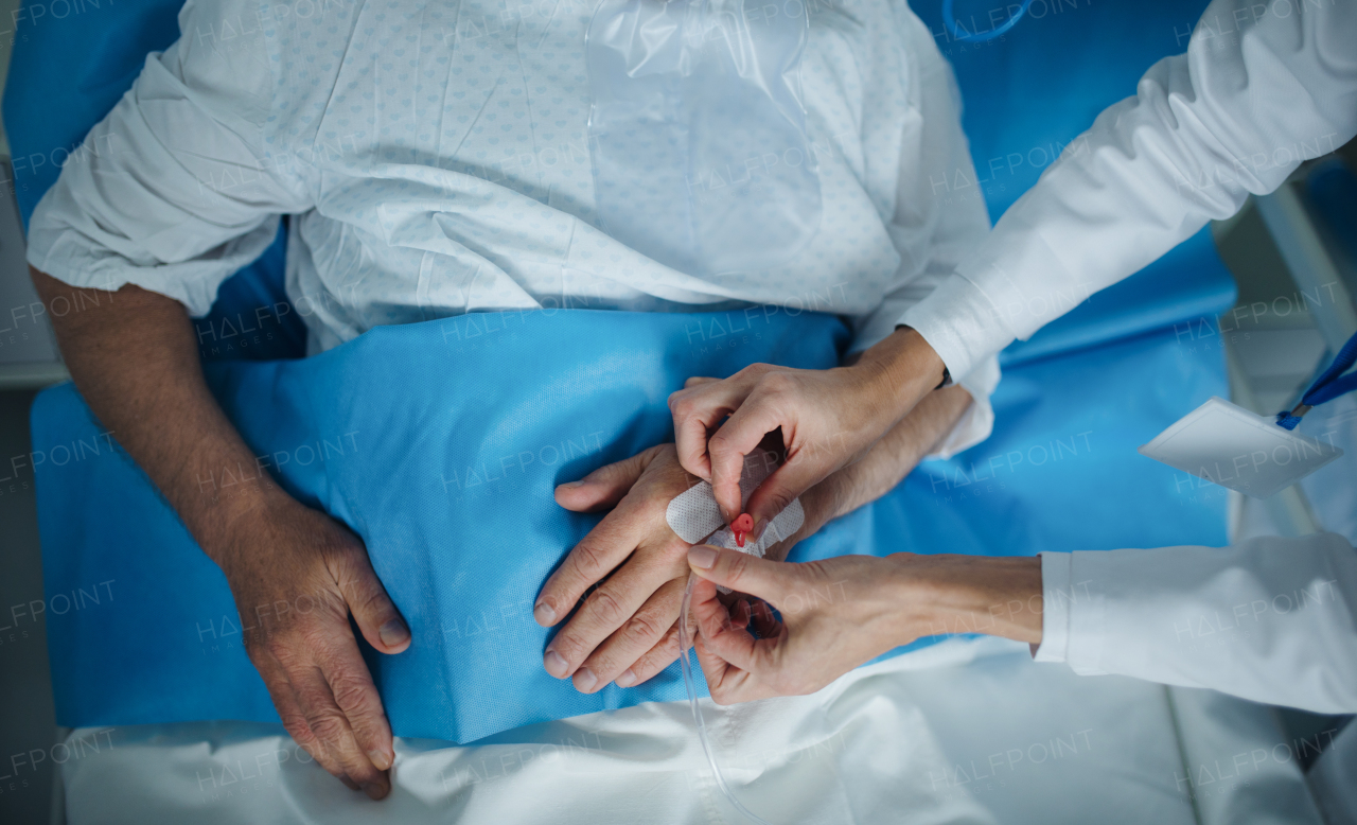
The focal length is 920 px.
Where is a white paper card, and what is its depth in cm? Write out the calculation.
Pixel: (1239, 448)
Opposite edges: (1155, 437), (1342, 454)
Size in pixels = √((1342 − 1155)² + (454 − 437)²) = 188 px
Actual size ≈ 10.5 cm
Distance = focal length × actual size / size in pixels = 920 × 10.5 / 188 = 51.4 cm
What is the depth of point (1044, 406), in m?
0.67
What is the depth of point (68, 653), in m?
0.59
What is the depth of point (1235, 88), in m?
0.51
